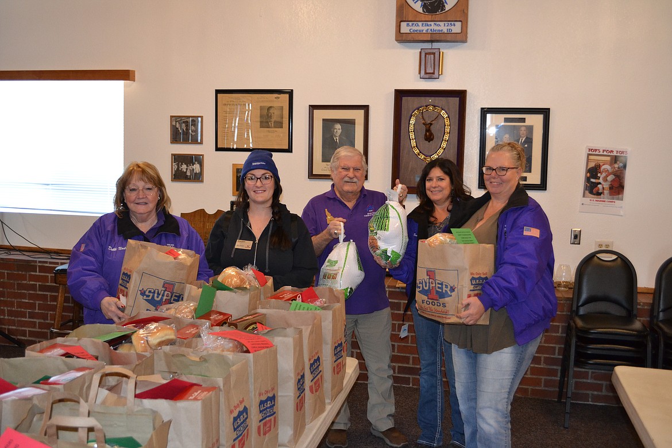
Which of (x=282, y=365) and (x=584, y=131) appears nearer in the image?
(x=282, y=365)

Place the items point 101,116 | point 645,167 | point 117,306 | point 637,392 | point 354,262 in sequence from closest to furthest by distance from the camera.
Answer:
point 637,392 < point 117,306 < point 354,262 < point 645,167 < point 101,116

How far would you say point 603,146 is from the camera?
3629 mm

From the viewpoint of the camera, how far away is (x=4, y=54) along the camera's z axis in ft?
14.2

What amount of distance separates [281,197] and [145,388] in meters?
3.02

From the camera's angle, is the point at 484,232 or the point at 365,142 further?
the point at 365,142

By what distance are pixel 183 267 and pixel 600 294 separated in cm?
271

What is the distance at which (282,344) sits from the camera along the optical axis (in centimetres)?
132

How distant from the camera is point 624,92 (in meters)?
3.59

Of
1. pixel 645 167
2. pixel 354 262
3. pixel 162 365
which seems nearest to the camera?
pixel 162 365

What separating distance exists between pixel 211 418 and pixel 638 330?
9.54 ft

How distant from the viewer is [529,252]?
1.97 metres

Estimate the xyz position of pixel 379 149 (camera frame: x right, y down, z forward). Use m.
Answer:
(0.31, -0.52, 3.88)

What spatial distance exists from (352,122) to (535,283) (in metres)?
2.19

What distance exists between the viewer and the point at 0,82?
4.42 metres

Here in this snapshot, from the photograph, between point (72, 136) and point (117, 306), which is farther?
point (72, 136)

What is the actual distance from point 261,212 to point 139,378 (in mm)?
1354

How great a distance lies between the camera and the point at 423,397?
2859mm

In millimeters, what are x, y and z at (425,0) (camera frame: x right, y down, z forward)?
(586, -1467, 3645)

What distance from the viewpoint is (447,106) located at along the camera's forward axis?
3760 mm

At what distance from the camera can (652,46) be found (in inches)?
139

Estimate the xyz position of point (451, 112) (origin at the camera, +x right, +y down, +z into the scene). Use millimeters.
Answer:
(783, -752, 3760)

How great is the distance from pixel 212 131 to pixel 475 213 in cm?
242
